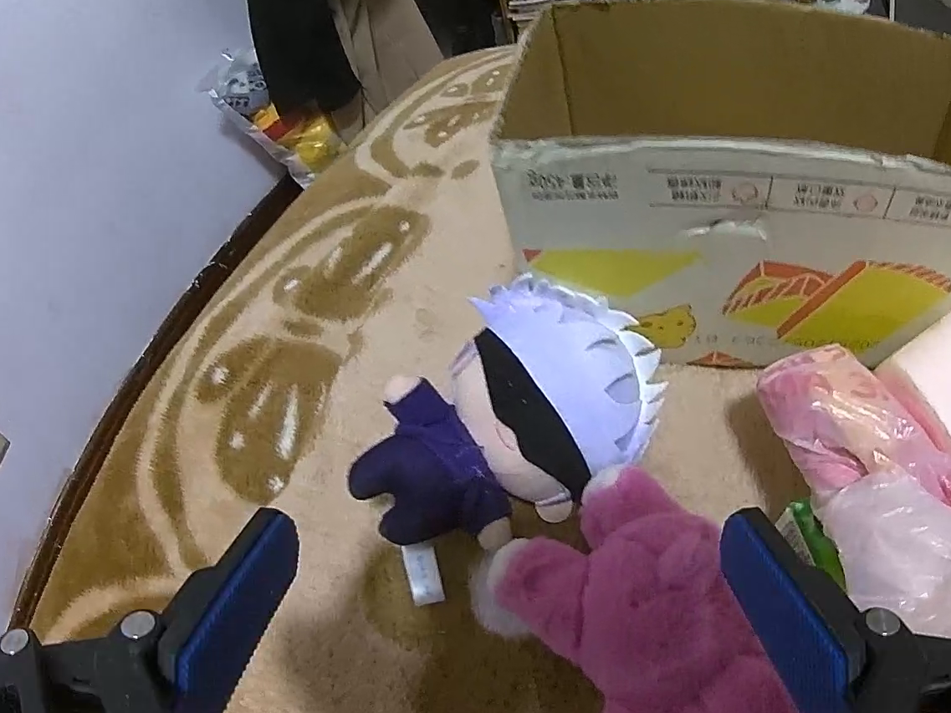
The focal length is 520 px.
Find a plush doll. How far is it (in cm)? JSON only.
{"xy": [556, 399], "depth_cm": 16.2}
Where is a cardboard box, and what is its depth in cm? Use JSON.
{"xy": [769, 180], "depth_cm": 12.4}
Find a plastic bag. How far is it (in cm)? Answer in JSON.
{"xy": [914, 561], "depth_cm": 9.4}
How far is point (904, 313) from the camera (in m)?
0.15
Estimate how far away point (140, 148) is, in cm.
78.6
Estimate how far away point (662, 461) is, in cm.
18.8
